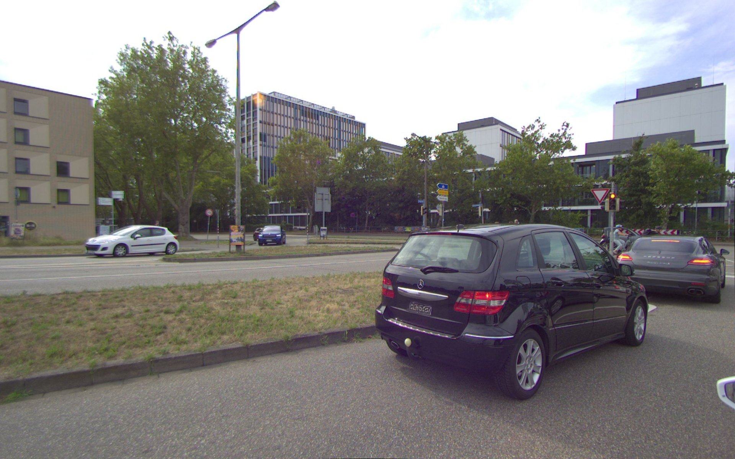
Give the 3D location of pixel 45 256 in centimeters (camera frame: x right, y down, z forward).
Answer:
(-1311, 93, 1521)

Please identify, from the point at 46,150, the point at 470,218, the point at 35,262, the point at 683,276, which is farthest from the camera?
the point at 470,218

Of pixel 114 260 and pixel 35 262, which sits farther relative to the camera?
pixel 114 260

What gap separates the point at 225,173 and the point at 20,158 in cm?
3852

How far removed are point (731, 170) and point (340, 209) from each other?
44.9 m

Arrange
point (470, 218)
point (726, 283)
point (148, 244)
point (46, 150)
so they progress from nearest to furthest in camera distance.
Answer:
point (726, 283) → point (148, 244) → point (46, 150) → point (470, 218)

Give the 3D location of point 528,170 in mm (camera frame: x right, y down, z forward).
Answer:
(17100, -6461, 40672)

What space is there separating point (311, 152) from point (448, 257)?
67.0 m

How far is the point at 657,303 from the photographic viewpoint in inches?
306

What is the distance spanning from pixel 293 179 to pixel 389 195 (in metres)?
17.7

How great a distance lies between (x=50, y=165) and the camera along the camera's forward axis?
126ft

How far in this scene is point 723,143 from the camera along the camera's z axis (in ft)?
155

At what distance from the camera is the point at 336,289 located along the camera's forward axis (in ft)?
24.3

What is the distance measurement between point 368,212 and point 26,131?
39517mm

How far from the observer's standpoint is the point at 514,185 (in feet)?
141

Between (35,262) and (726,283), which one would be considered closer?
(726,283)

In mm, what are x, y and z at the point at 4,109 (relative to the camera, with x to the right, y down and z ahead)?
(-34934, -11237, 35961)

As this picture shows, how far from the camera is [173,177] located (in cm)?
4538

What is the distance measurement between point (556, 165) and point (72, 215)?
169ft

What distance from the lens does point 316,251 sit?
1832cm

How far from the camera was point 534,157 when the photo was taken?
41141 mm

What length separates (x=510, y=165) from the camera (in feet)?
136

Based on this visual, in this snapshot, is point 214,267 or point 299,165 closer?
point 214,267
